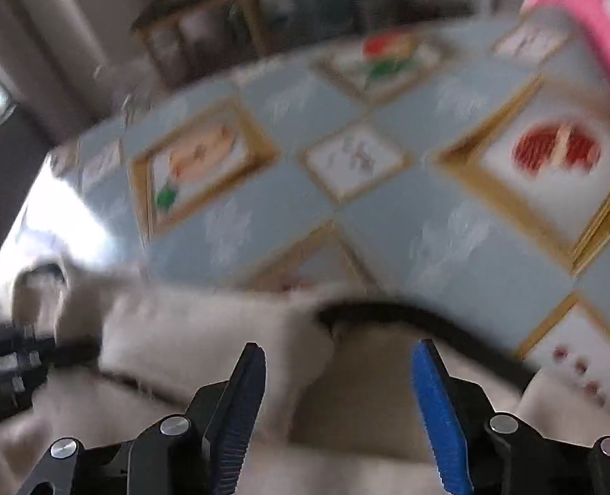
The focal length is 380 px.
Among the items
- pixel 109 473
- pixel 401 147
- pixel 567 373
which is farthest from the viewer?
pixel 401 147

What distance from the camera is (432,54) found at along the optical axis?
0.325 metres

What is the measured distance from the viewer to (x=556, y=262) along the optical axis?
0.551ft

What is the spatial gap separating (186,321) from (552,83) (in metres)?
0.307

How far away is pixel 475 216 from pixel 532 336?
0.083 metres

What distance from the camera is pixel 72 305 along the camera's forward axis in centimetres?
22.4

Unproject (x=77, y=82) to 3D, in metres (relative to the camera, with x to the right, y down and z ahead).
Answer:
(-1.011, -0.720, 1.342)

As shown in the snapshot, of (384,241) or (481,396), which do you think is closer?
(481,396)

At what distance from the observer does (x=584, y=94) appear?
0.693ft

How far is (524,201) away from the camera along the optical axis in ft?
0.647

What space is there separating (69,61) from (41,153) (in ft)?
1.475

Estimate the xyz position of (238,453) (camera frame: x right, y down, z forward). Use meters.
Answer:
(-0.017, 0.050, 0.083)

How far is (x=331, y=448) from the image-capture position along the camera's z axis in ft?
0.511

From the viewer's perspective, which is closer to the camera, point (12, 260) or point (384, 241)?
point (384, 241)

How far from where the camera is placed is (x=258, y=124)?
32.9 centimetres

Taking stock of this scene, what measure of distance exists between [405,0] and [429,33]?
3.301 ft

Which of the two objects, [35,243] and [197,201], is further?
[35,243]

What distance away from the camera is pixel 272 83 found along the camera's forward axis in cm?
36.2

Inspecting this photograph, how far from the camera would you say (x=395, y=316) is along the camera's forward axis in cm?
17.7

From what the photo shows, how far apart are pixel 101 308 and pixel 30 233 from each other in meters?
0.235

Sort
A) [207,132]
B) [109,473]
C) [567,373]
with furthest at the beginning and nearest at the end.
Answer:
[207,132]
[567,373]
[109,473]

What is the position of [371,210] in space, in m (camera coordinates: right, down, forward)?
(0.043, -0.024, 0.242)

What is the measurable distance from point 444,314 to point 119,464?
166 millimetres
